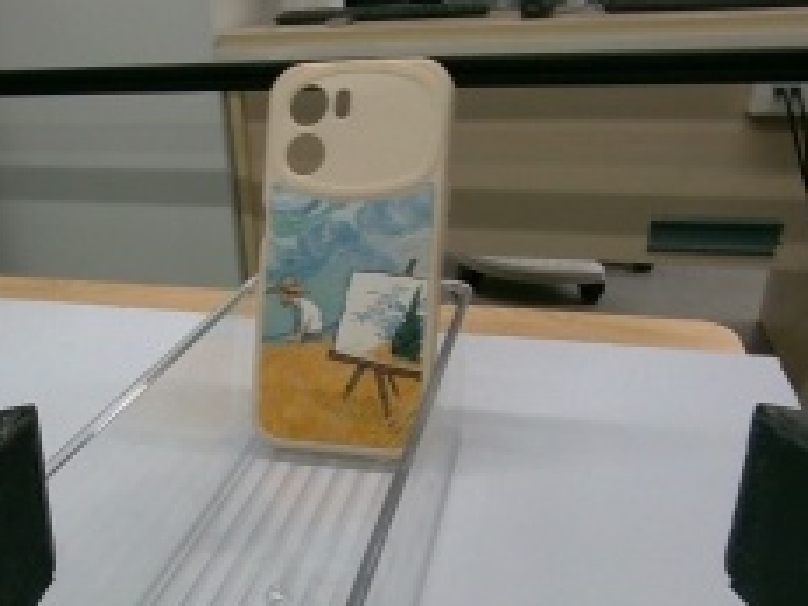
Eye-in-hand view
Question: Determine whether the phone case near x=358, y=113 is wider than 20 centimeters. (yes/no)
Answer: No.

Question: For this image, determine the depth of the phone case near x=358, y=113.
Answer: Maybe 32.2 centimeters.

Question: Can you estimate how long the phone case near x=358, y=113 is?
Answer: That's around 16.7 centimeters.

